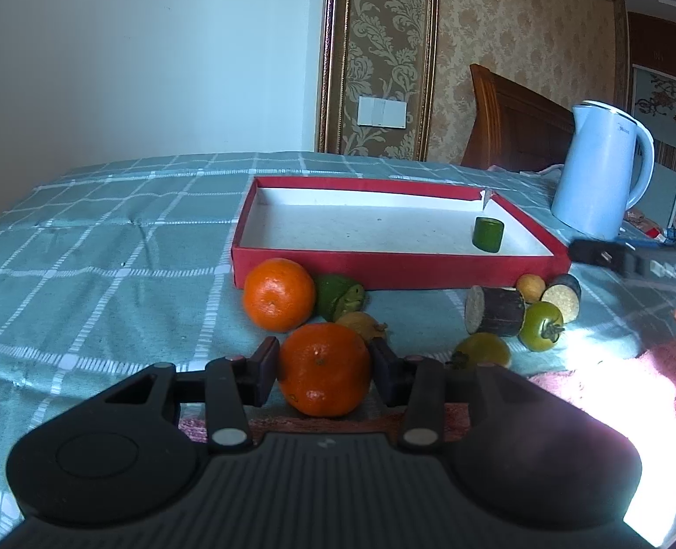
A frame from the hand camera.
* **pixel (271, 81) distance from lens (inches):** 31.3
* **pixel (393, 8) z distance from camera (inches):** 28.6
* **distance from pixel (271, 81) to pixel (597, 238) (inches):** 34.6
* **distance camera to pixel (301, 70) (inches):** 31.9
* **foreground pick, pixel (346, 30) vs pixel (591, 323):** pixel (591, 323)
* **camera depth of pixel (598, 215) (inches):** 16.2
